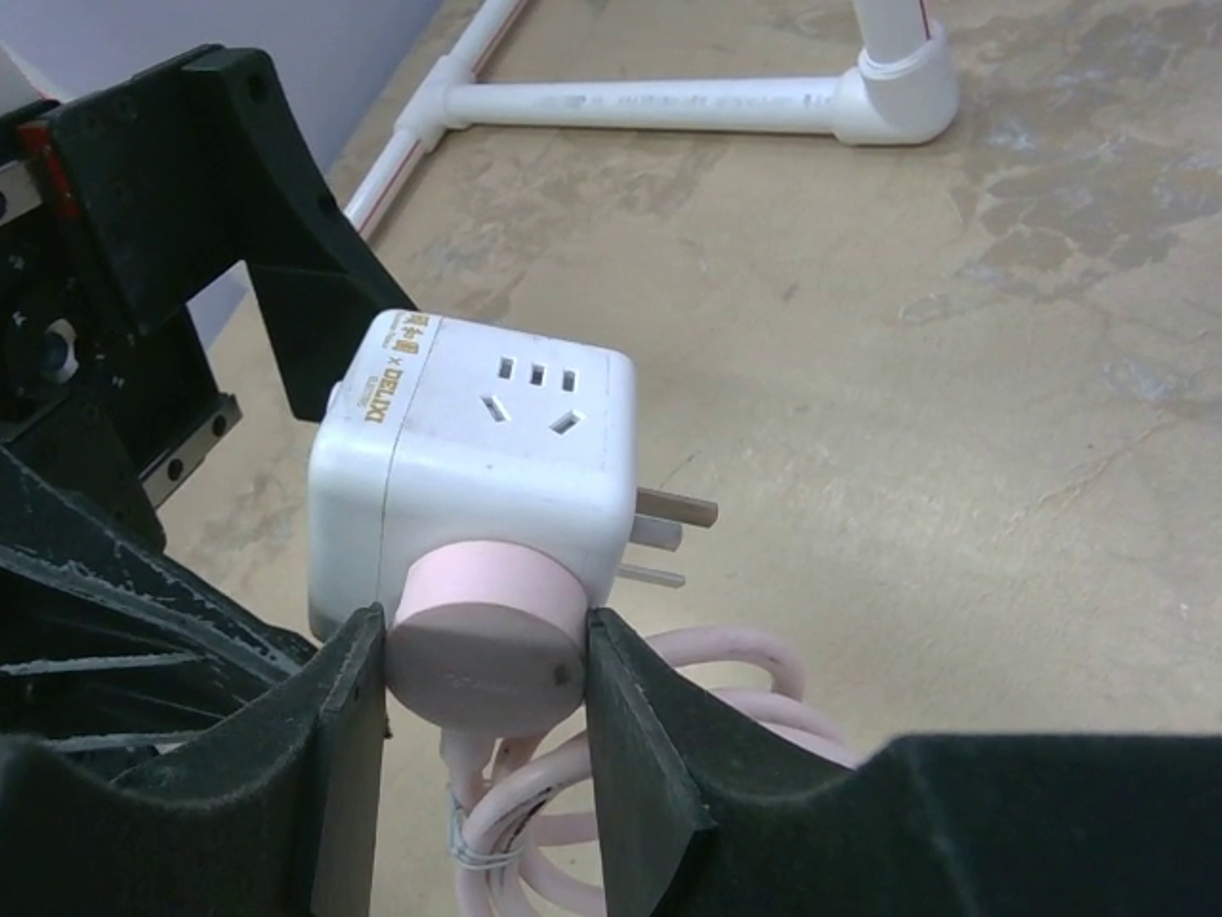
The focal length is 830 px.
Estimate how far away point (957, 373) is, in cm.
31.7
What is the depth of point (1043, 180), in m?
0.33
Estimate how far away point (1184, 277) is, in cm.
28.6
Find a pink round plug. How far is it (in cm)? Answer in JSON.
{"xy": [487, 635], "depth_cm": 13.5}
